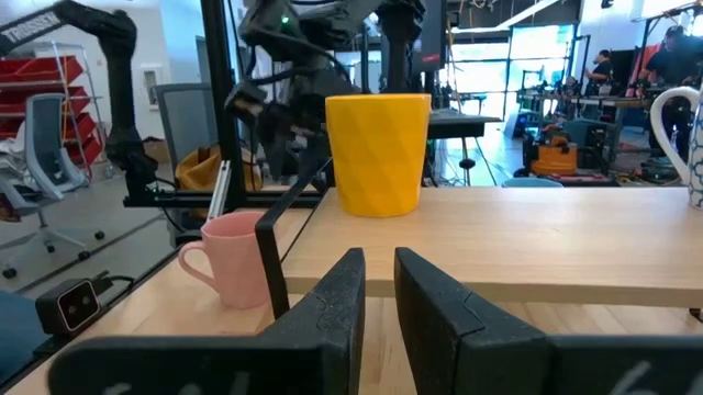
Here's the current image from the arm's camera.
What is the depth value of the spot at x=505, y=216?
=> Looks like 29.9 centimeters.
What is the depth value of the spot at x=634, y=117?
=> Looks like 346.8 centimeters.
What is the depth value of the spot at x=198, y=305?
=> Looks like 42.9 centimeters.
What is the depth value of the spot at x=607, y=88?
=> Looks like 338.2 centimeters.
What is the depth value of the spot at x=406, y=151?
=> Looks like 29.2 centimeters.
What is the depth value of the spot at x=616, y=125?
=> Looks like 310.9 centimeters.
